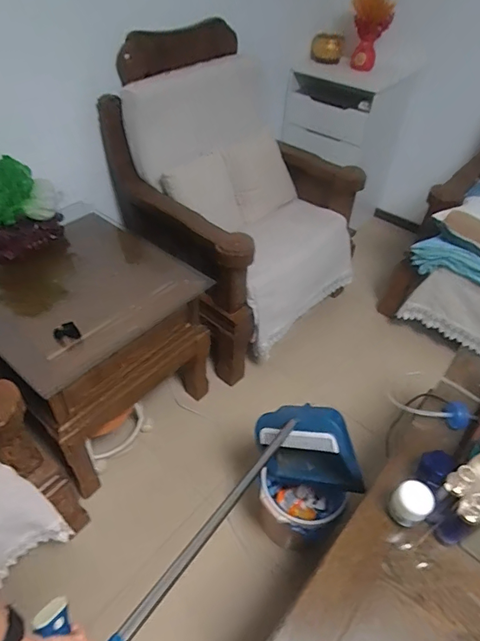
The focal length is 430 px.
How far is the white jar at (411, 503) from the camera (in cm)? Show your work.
Endpoints: (427, 486), (393, 520)
Physical size: about 10.1 cm
Size in pixels = sqrt((427 - 393)^2 + (520 - 486)^2) = 48 px
Distance from the camera = focal length * physical size / size in pixels = 430 * 10.1 / 48 = 90.5 cm
